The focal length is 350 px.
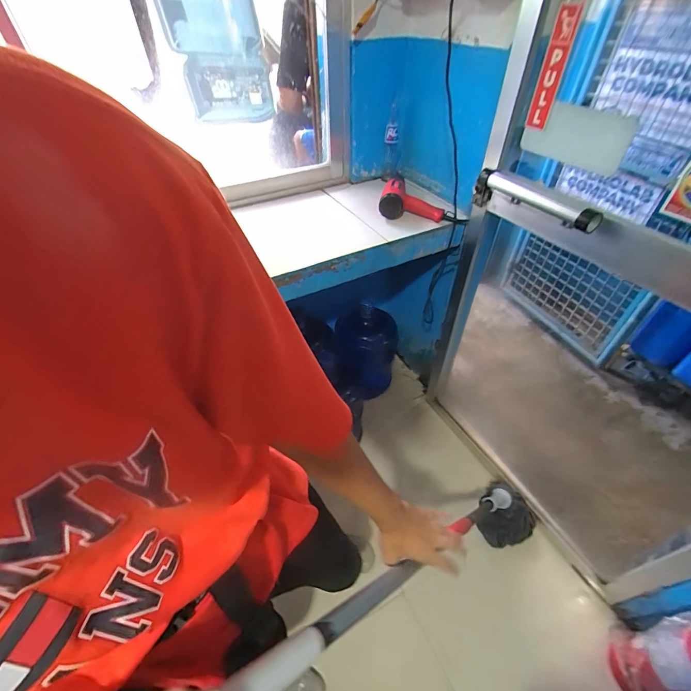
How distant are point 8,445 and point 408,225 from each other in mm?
1035

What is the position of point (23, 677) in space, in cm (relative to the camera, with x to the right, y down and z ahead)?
(-17.8, 18.3, 19.4)

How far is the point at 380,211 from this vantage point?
3.458 feet

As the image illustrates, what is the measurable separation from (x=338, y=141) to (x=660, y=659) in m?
1.688

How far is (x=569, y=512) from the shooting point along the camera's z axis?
128.4cm

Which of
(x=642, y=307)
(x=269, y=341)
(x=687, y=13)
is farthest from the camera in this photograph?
(x=642, y=307)

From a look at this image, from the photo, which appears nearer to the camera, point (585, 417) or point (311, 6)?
point (311, 6)

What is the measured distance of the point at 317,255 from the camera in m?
1.151

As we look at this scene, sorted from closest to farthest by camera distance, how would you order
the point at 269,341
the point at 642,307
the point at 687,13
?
1. the point at 269,341
2. the point at 687,13
3. the point at 642,307

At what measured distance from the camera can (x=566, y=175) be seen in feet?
5.247

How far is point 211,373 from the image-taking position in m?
0.208

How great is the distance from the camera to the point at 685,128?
1.226 m

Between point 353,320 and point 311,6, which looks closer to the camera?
point 311,6

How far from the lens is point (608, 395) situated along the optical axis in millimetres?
1723

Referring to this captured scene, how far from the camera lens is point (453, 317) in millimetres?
1368

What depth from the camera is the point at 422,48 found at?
90.1 cm

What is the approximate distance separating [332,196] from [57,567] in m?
1.168

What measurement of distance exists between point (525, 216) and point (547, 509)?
1.077 metres

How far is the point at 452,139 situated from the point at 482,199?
0.856ft

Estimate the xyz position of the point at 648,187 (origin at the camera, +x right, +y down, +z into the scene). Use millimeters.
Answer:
(1184, -619, 1371)

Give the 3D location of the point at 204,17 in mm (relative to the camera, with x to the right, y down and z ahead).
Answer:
(-325, -758, 811)

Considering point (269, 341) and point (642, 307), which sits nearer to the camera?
point (269, 341)

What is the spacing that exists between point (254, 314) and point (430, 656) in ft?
4.173
